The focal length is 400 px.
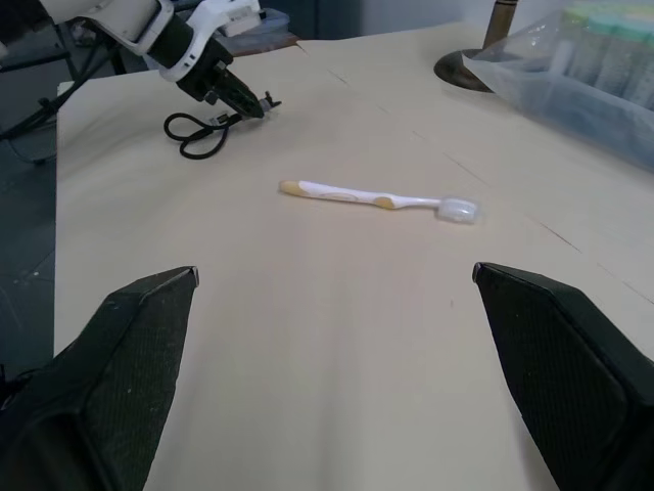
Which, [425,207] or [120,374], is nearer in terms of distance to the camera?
[120,374]

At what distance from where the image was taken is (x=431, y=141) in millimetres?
475

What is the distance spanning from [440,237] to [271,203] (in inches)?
6.30

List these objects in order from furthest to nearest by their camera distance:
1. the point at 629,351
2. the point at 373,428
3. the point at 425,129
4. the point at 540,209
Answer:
the point at 425,129 > the point at 540,209 > the point at 373,428 > the point at 629,351

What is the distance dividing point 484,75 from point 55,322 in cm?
55.2

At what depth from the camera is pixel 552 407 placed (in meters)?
0.070

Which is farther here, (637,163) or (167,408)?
(637,163)

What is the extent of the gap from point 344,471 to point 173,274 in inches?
6.77

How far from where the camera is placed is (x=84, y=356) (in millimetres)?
61

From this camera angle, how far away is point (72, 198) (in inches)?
15.30

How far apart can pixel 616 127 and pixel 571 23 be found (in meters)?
0.138

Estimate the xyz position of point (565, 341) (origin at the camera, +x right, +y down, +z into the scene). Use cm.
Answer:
(4.1, 1.6, 6.7)

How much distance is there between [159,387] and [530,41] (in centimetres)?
58.3

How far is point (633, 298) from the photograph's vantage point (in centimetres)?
29.4

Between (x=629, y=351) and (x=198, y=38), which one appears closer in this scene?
(x=629, y=351)

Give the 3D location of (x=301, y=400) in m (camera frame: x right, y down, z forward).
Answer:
(-0.012, 0.094, 0.243)

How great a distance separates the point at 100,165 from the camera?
43.4 cm

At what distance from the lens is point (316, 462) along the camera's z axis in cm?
21.6

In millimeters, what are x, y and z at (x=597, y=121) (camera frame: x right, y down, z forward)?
(313, -139, 456)

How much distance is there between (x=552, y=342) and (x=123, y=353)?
73 mm

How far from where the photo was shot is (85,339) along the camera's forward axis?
0.064m

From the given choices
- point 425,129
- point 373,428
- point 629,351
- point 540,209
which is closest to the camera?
point 629,351

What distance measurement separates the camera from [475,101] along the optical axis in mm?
555
